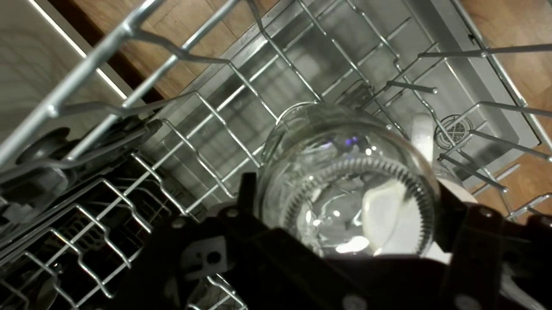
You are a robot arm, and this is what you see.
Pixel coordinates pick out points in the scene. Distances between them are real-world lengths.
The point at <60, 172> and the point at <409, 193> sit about 16.8 cm from each other.
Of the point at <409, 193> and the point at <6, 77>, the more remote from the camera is the point at <6, 77>.
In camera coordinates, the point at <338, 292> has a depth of 7.1 cm.
